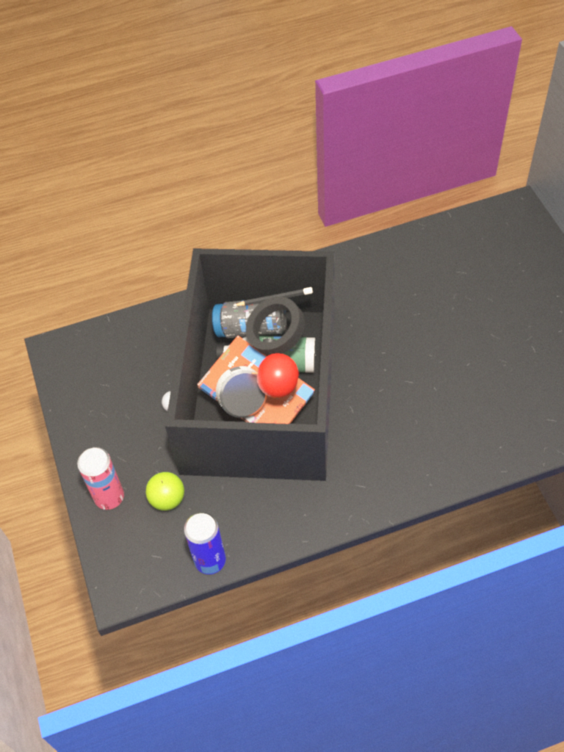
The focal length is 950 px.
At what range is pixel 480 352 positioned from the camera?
1.802 metres

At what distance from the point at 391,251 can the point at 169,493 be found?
27.68 inches

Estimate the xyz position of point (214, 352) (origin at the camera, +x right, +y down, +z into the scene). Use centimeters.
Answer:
(-12.9, -4.4, 182.7)

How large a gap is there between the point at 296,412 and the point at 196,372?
0.692ft

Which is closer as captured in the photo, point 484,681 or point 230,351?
point 484,681

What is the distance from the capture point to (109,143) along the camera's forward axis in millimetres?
3323

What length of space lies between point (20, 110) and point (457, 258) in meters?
2.116

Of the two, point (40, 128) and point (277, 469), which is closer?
point (277, 469)

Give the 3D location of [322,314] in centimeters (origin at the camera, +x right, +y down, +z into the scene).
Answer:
(7.8, -12.0, 186.5)

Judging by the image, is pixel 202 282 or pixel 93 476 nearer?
pixel 93 476

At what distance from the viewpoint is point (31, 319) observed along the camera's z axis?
2911 mm

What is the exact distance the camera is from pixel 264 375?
5.190 ft

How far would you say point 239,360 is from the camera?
1.708m

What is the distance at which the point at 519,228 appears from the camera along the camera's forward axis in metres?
1.969

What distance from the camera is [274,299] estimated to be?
1696 millimetres

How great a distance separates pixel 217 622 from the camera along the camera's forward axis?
2.359m

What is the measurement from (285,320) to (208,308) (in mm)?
184
